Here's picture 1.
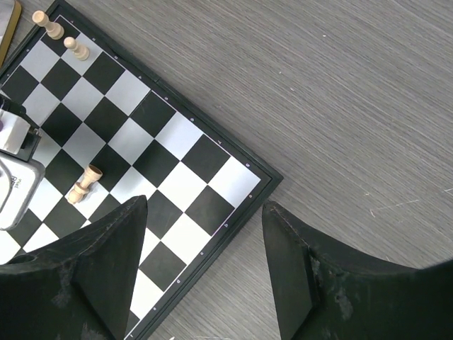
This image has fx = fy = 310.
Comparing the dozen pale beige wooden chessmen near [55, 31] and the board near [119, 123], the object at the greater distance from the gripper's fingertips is the dozen pale beige wooden chessmen.
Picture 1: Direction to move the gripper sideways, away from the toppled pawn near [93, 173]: right.
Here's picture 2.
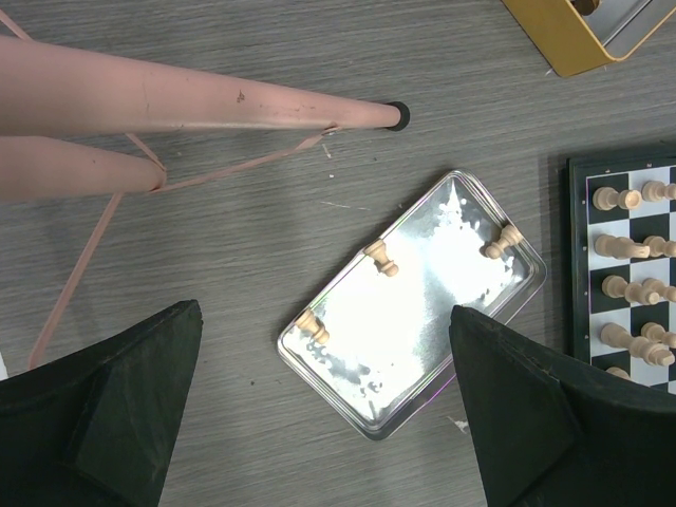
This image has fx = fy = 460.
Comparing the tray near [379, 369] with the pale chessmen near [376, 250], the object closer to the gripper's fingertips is the pale chessmen.
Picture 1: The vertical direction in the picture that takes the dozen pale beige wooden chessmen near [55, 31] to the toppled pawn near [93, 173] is down.
